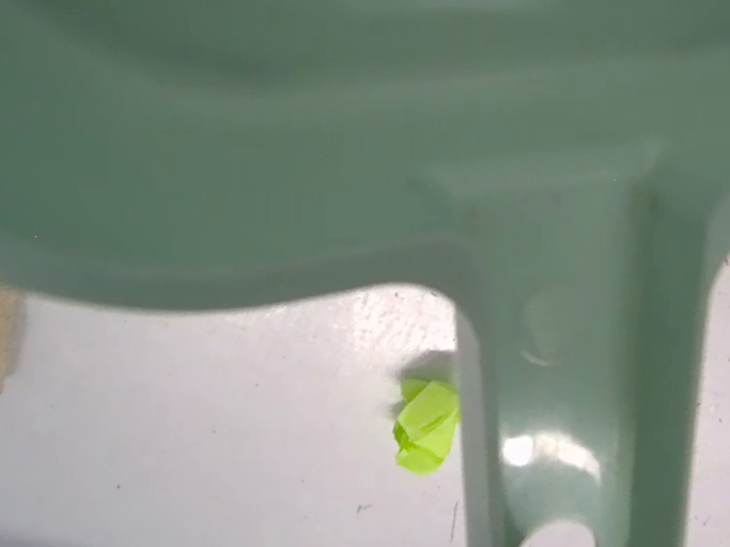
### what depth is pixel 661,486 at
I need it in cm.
8.1 centimeters

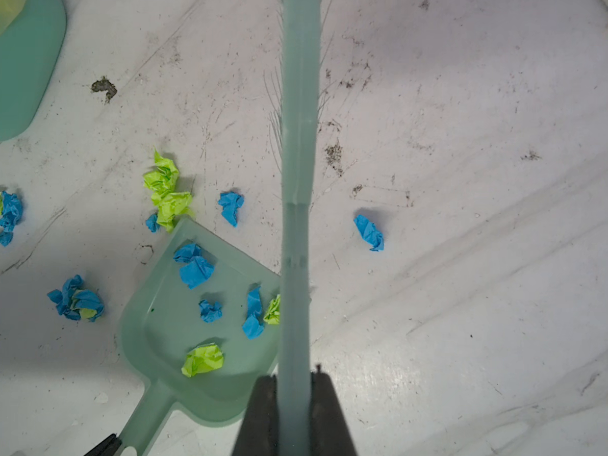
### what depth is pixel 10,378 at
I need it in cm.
39.9 centimeters

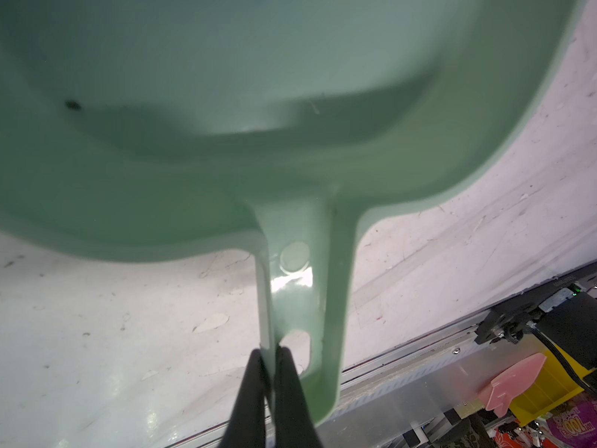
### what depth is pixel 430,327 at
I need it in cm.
25.3 centimeters

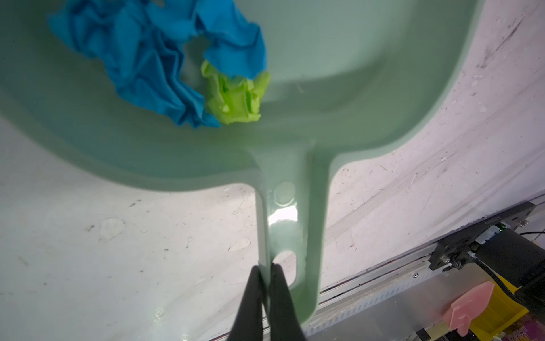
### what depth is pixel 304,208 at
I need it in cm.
8.2 centimeters

